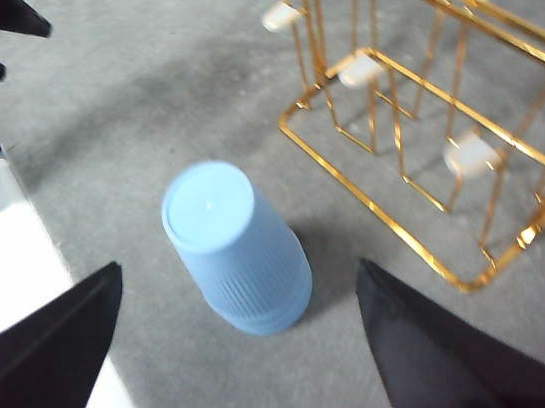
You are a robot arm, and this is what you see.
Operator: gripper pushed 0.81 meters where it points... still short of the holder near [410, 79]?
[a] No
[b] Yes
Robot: [a]
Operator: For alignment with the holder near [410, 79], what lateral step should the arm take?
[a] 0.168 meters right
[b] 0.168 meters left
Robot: [a]
